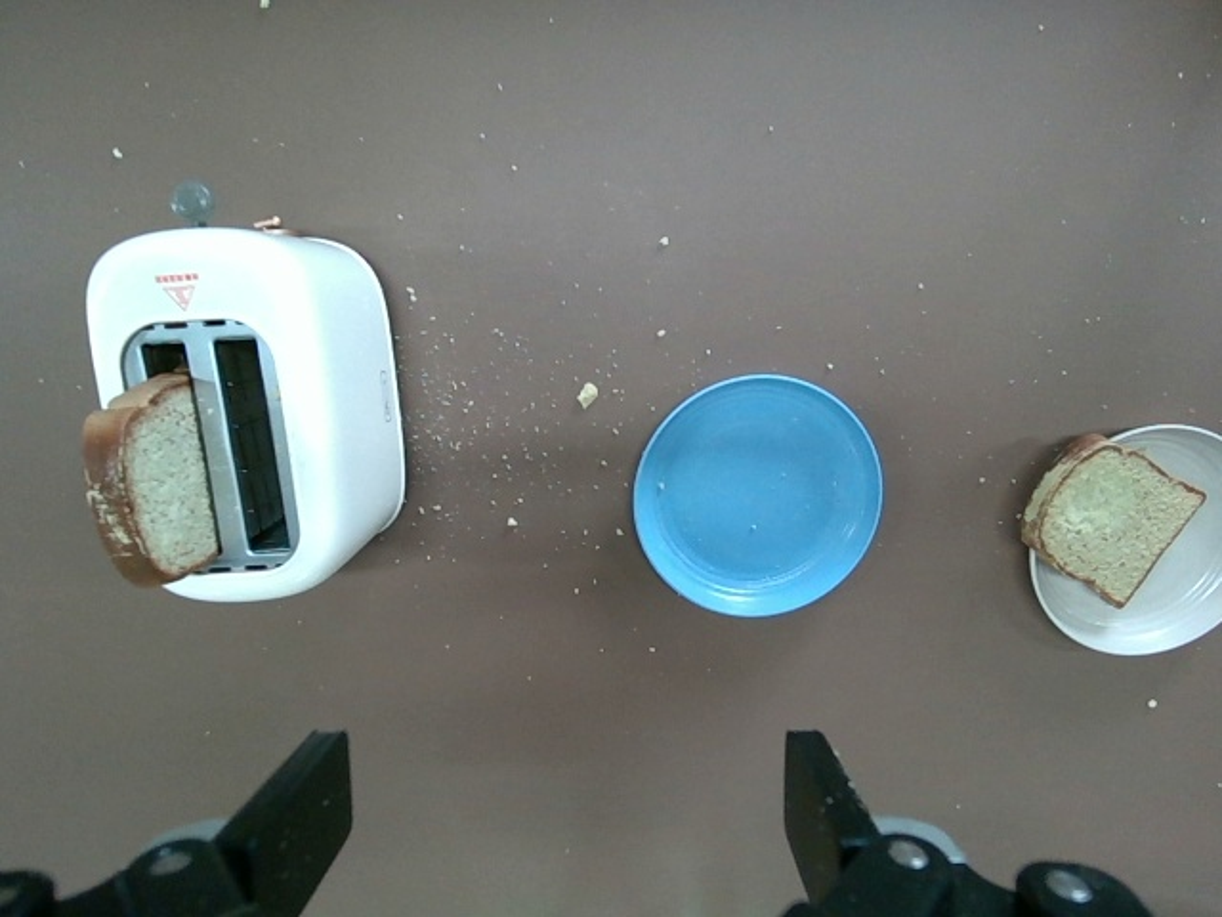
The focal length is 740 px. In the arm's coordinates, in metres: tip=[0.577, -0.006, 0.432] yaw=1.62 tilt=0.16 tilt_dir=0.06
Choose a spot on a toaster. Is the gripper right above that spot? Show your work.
Toaster: pixel (273, 319)
Spot straight below the gripper: (602, 411)
Error right in the image ≈ -0.180 m
Error up in the image ≈ 0.084 m
Image right, in the arm's axes = (cos(yaw), sin(yaw)) = (cos(1.62), sin(1.62)) = (-0.049, 0.999)
Image up, in the arm's axes = (-sin(yaw), cos(yaw)) = (-0.999, -0.049)
Move = error right × image right + error up × image up = -0.180 × (-0.049, 0.999) + 0.084 × (-0.999, -0.049) = (-0.075, -0.184) m
Target = tip + move = (0.577, -0.006) + (-0.075, -0.184) = (0.502, -0.190) m
Length of the move = √((-0.075)² + (-0.184)²) = 0.199 m
Lined up (within 0.02 m)? 0.199 ≥ 0.02, so no
